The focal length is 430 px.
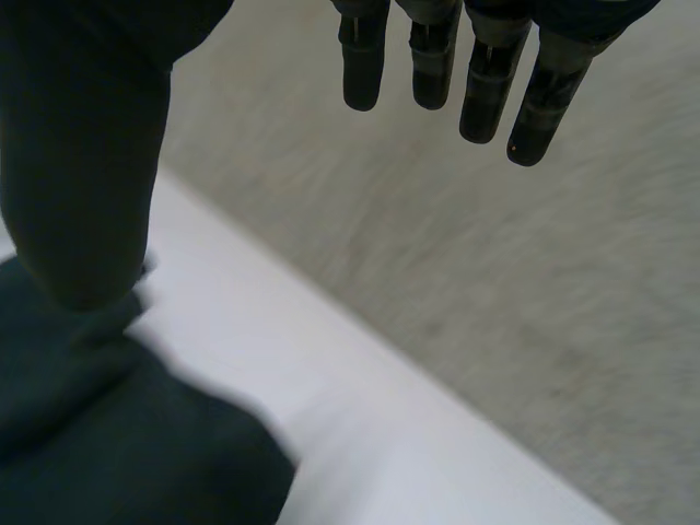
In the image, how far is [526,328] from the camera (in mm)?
648

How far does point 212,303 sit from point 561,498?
57.2 cm

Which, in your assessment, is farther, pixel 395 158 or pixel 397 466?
pixel 395 158

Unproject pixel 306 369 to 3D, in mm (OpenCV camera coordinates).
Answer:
(-54, 151, 590)

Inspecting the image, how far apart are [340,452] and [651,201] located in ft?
1.678

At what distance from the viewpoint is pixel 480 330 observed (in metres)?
0.677

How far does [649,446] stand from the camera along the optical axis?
1.962 ft

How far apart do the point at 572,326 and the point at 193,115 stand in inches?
30.70

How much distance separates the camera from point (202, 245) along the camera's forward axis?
720 mm

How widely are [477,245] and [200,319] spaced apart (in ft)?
1.377

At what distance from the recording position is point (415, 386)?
0.673 m

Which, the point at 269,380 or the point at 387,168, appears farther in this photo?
the point at 387,168

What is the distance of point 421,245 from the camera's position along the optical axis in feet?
2.297

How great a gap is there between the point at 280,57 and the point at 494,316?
576mm

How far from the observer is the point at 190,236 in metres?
0.726

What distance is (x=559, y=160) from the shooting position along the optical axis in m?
0.604

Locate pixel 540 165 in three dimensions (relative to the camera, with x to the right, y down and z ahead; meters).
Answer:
(0.279, -0.134, 0.615)

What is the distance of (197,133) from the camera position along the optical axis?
0.861 m

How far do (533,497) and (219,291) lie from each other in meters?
0.529

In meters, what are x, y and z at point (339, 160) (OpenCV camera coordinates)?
(-0.011, -0.170, 0.742)
